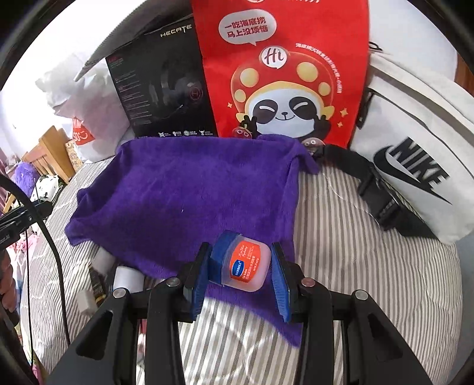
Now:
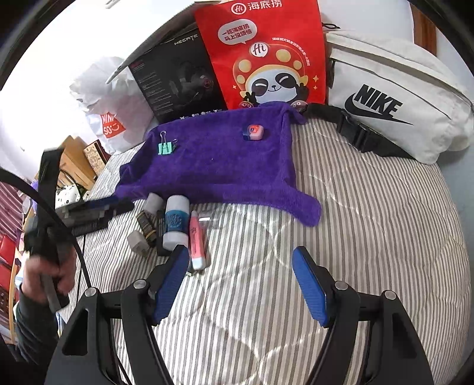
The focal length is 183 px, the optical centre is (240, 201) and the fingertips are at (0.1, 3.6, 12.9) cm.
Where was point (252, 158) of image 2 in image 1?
[237, 221]
